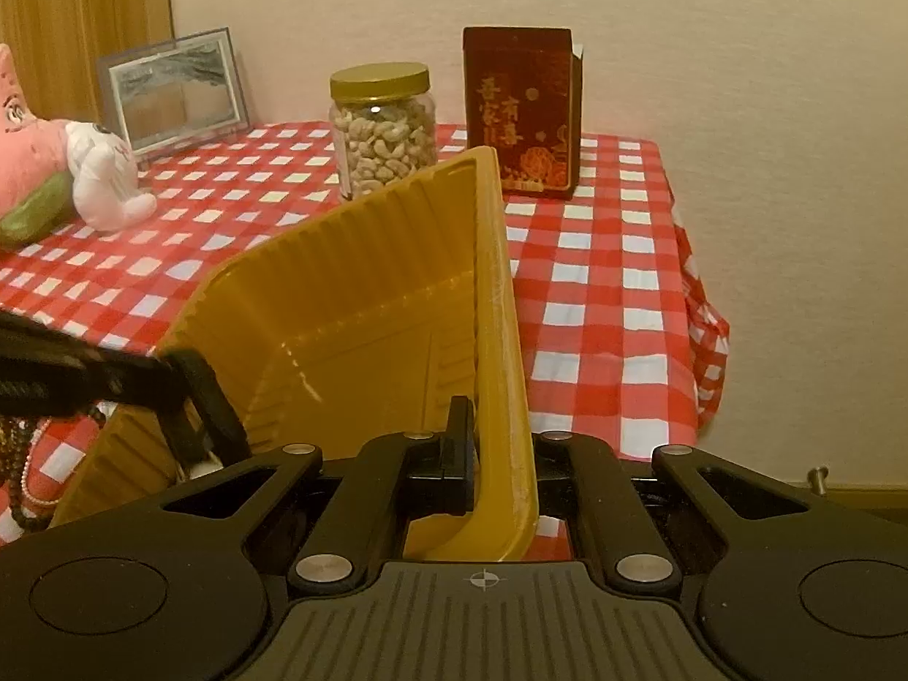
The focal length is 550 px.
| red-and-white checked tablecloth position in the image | (596, 287) |
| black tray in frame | No. |
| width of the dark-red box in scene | 11.2 cm. |
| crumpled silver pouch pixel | Not in this picture. |
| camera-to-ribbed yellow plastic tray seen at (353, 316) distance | 34.6 cm. |
